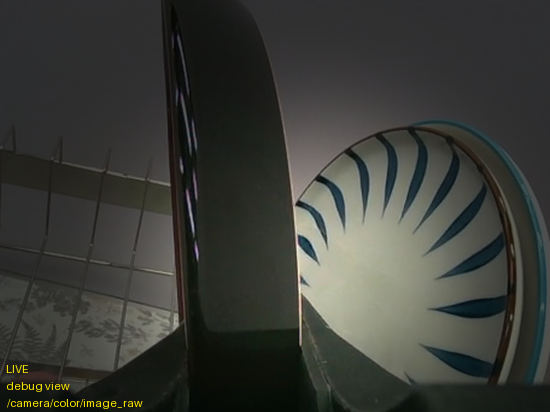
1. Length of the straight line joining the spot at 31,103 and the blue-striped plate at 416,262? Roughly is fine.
about 455 millimetres
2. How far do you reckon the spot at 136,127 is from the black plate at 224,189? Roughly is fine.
about 467 millimetres
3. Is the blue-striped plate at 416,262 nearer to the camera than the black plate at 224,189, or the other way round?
the black plate
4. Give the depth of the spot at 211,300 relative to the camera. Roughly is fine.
about 83 millimetres
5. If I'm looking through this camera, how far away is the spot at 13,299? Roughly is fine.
about 619 millimetres
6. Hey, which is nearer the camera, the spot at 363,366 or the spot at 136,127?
the spot at 363,366
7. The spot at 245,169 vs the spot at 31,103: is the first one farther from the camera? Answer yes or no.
no
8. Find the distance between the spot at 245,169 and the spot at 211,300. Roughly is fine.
about 26 millimetres
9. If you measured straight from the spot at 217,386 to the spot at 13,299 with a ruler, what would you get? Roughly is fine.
about 644 millimetres
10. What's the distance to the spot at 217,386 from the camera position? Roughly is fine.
about 82 millimetres
